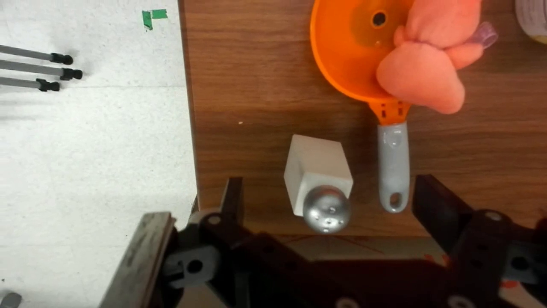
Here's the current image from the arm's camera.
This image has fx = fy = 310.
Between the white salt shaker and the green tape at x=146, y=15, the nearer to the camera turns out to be the white salt shaker.
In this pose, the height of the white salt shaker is 3.2 in.
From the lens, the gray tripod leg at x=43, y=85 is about 35.1 in away.
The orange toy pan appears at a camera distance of 7.8 in.
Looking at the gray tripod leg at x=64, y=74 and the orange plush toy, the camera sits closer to the orange plush toy.
